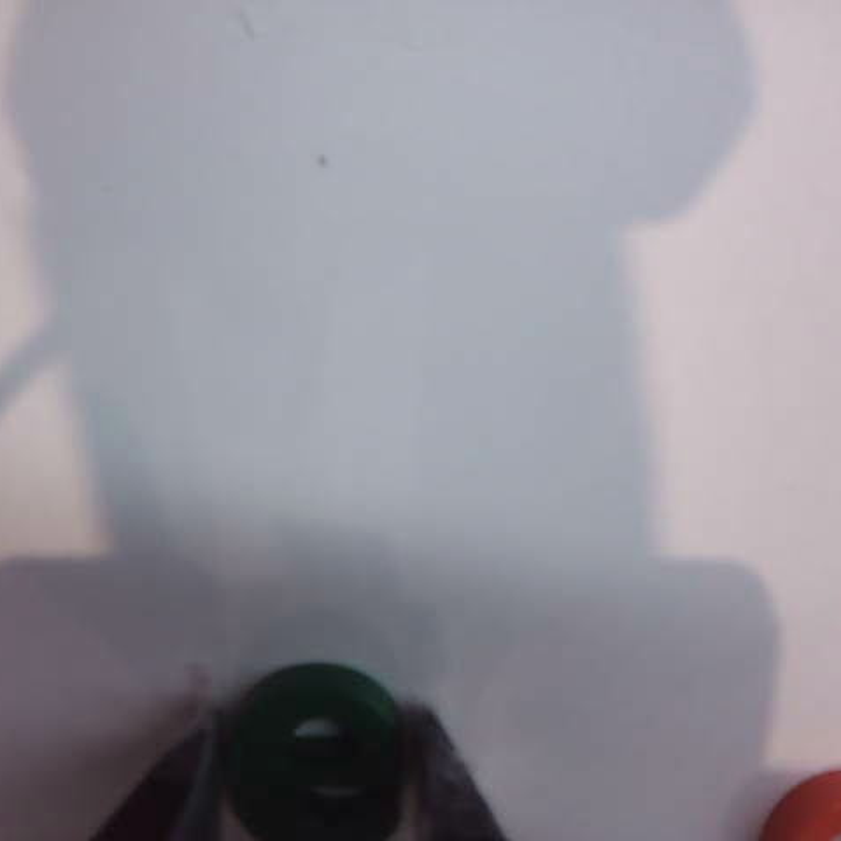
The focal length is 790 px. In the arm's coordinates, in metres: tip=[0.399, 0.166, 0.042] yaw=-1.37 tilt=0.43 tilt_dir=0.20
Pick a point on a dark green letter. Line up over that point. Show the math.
Dark green letter: at (312, 747)
Going straight down, the gripper lands at: (315, 728)
Offset right in the picture ≈ 0.000 m
Offset up in the picture ≈ -0.002 m
Picture right, in the arm's axes = (cos(yaw), sin(yaw)) = (cos(-1.37), sin(-1.37)) = (0.199, -0.980)
Picture up, in the arm's axes = (-sin(yaw), cos(yaw)) = (0.980, 0.199)
Move = offset right × picture right + offset up × picture up = 0.000 × (0.199, -0.980) + (-0.002) × (0.980, 0.199) = (-0.002, 0.000) m
New position = tip + move = (0.399, 0.166) + (-0.002, 0.000) = (0.397, 0.166) m
Distance to move = √((-0.002)² + 0.000²) = 0.002 m
Already lined up (within 0.02 m)? 0.002 < 0.02, so yes
